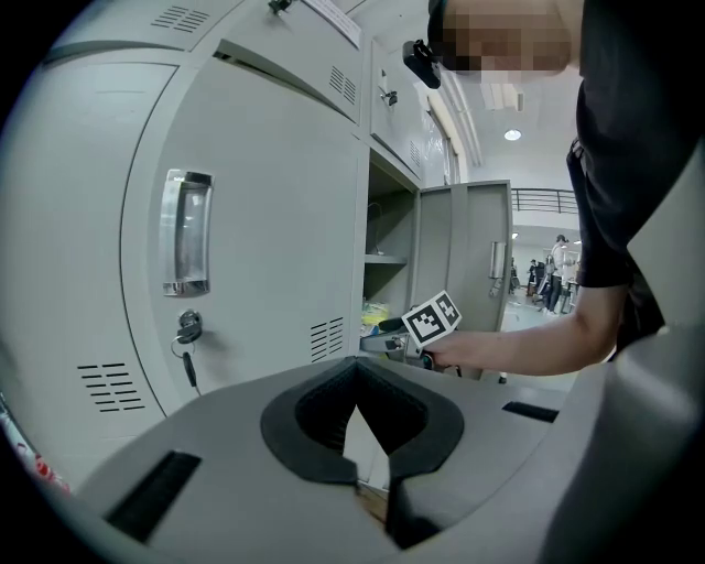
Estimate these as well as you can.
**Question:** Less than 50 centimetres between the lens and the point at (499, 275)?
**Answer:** Yes.

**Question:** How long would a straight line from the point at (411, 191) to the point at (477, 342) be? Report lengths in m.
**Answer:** About 0.443 metres.

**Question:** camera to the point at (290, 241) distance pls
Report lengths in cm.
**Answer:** About 18.6 centimetres.

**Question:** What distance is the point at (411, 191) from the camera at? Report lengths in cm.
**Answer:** About 46.0 centimetres.

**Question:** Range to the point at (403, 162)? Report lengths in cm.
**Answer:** About 36.5 centimetres.

